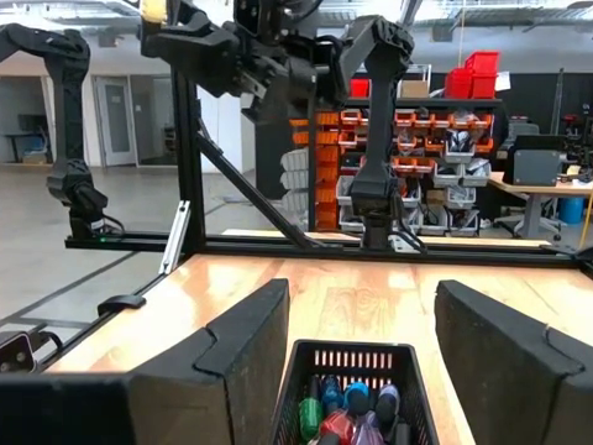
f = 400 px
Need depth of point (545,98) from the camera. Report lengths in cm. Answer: Around 441.8 cm.
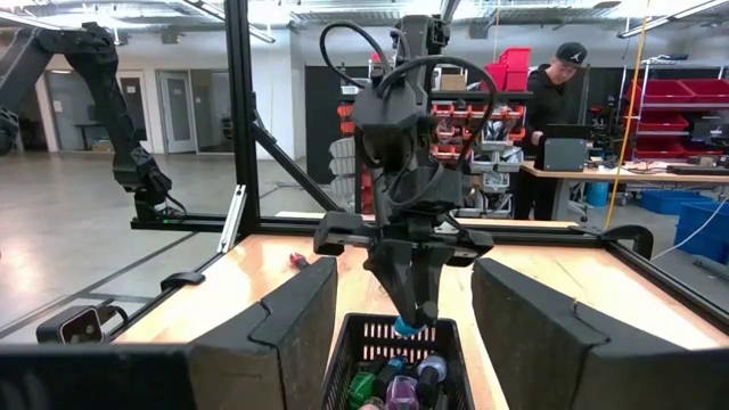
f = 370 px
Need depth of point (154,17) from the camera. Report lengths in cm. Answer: Around 488.3 cm.
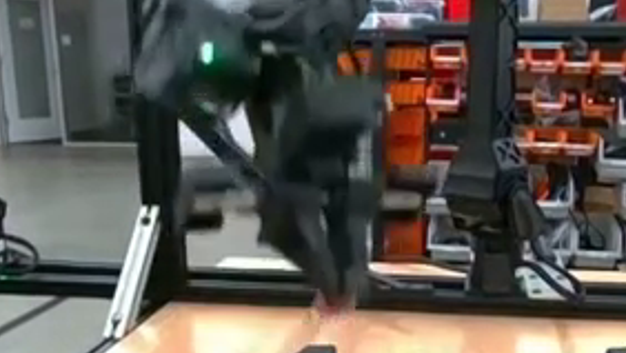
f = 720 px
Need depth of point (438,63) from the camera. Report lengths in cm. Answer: Around 257.8 cm.
